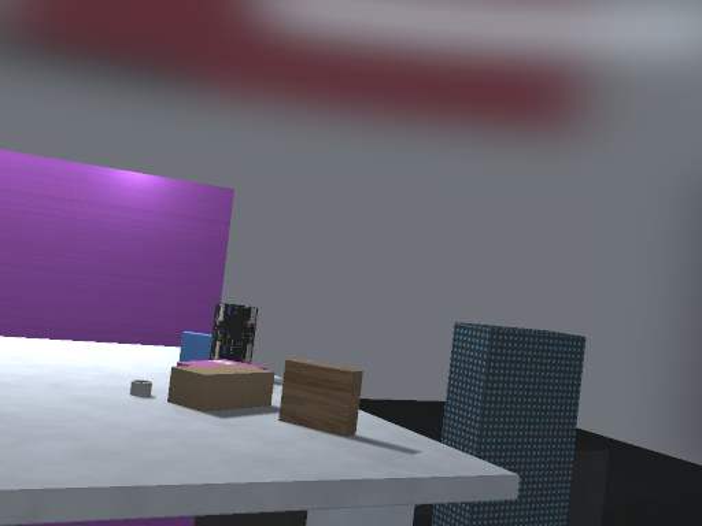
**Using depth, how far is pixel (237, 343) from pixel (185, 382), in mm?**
About 340 millimetres

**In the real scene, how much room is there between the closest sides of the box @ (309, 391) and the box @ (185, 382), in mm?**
About 83 millimetres

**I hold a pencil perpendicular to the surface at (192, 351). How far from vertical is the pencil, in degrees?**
About 90 degrees

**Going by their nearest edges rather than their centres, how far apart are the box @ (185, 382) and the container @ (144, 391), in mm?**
About 43 millimetres

